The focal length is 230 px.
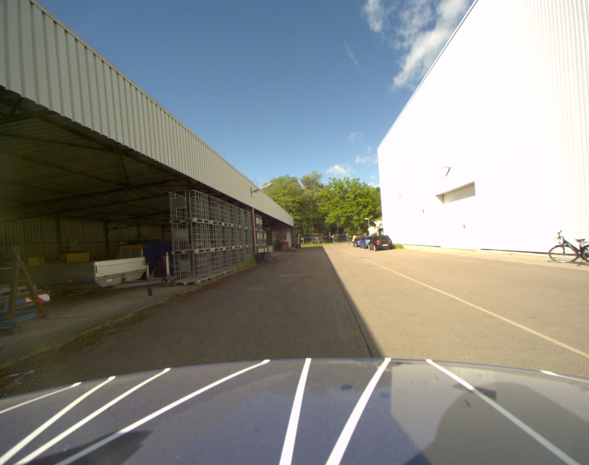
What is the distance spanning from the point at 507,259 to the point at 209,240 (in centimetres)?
1393

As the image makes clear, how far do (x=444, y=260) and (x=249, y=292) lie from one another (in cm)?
1058

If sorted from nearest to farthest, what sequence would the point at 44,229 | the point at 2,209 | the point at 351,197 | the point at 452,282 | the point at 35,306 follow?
the point at 35,306
the point at 452,282
the point at 2,209
the point at 44,229
the point at 351,197

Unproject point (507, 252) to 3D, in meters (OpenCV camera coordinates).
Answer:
(11.35, 1.04, 11.75)

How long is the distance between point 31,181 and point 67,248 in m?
9.83

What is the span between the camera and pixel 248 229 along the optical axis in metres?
15.5

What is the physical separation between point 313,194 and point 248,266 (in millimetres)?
52774

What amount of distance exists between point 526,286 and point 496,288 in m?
0.80

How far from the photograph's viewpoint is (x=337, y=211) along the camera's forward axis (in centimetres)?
5091

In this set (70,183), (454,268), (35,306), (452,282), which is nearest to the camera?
(35,306)

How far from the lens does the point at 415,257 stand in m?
15.0

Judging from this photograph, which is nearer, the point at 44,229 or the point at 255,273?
the point at 255,273

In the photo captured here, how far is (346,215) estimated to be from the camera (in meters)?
50.6

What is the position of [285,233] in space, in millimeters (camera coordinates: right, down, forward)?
(-1478, 207, 43145)

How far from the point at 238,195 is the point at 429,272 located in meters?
10.4

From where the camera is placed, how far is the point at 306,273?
37.0 feet

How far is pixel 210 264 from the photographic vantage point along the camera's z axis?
967 centimetres

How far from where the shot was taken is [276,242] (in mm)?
34302

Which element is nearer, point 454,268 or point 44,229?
point 454,268

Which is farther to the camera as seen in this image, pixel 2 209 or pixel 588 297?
pixel 2 209

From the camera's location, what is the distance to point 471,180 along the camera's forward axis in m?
14.3

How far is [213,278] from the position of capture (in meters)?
10.2

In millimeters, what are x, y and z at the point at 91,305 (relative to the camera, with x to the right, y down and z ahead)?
(-5924, 2157, 7213)
